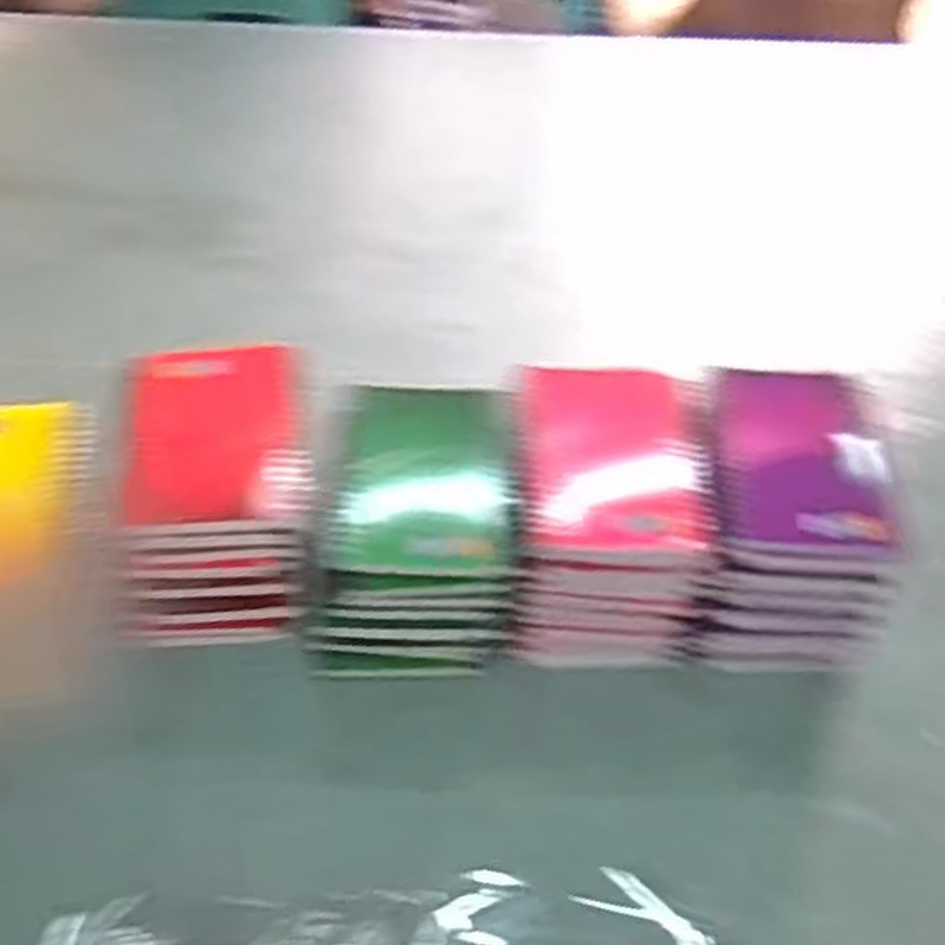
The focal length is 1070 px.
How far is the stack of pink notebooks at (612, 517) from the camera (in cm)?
61.0
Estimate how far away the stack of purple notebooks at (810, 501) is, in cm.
60.7
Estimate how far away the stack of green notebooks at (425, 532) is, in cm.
61.1
